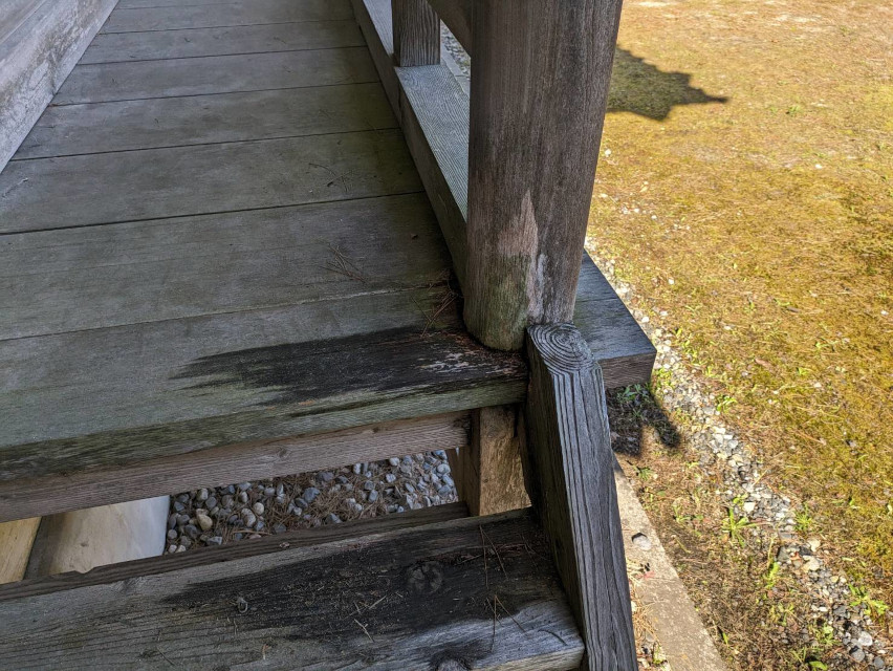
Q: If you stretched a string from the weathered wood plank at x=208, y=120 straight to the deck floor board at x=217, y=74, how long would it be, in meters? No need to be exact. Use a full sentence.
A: Between the weathered wood plank at x=208, y=120 and the deck floor board at x=217, y=74, the distance is 0.3m.
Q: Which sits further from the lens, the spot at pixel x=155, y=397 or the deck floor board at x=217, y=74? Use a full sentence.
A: From the camera's viewpoint, the farther of the deck floor board at x=217, y=74 and the spot at pixel x=155, y=397 is the deck floor board at x=217, y=74.
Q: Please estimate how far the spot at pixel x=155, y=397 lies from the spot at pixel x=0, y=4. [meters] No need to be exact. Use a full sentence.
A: The straight-line distance between the spot at pixel x=155, y=397 and the spot at pixel x=0, y=4 is 1.4m.
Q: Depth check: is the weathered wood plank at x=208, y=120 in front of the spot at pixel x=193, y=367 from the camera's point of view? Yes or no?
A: No
